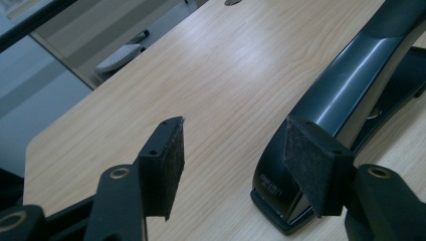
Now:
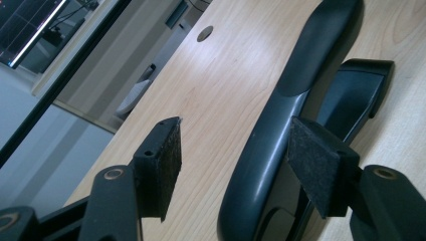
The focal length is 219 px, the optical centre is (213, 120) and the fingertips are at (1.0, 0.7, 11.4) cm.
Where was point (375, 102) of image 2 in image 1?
[423, 84]
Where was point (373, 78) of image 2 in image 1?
[424, 63]
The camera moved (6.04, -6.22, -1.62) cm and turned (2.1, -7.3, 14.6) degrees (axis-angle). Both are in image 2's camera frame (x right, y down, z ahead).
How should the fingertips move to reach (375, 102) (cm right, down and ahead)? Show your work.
Match in image 1: (423, 84)
Lens distortion: small
With the camera's turn undone = (423, 84) rotated by (-2.1, 7.3, -14.6) degrees = (463, 25)
Disparity in x = 463 − 375 = 88 px
Pixels from centre = 463 − 213 = 250 px
Depth = (focal length × move right − pixels from centre × move ahead) ÷ disparity = (219 × 6.04 − 250 × (-1.62)) ÷ 88 = (1322.76 − (-405)) ÷ 88 = 1727.76 ÷ 88 = 19.6 cm
Right of the camera ≈ 14.7 cm
Down from the camera ≈ -1.6 cm
From the fingertips = (right, down, depth) − fingertips = (14.7, -1.6, 19.6) − (1.0, 0.7, 11.4) = (13.7, -2.3, 8.2) cm
Would closing now pinch that exact spot? no
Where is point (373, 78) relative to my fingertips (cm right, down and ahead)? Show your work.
Match in image 1: (424, 63)
Lens distortion: small
With the camera's turn undone = (424, 63) rotated by (-2.1, 7.3, -14.6) degrees = (457, 3)
Disparity in x = 457 − 373 = 84 px
Pixels from centre = 457 − 213 = 244 px
Depth = (focal length × move right − pixels from centre × move ahead) ÷ disparity = (219 × 6.04 − 244 × (-1.62)) ÷ 84 = (1322.76 − (-395.28)) ÷ 84 = 1718.04 ÷ 84 = 20.5 cm
Right of the camera = (x − centre x) × depth ÷ focal length = (373 − 213) × 20.5 ÷ 219 = 15.0 cm
Down from the camera = (y − centre y) × depth ÷ focal length = (78 − 120) × 20.5 ÷ 219 = -3.9 cm
From the fingertips = (right, down, depth) − fingertips = (15.0, -3.9, 20.5) − (1.0, 0.7, 11.4) = (14.0, -4.6, 9.1) cm
Would closing now pinch that exact spot? no
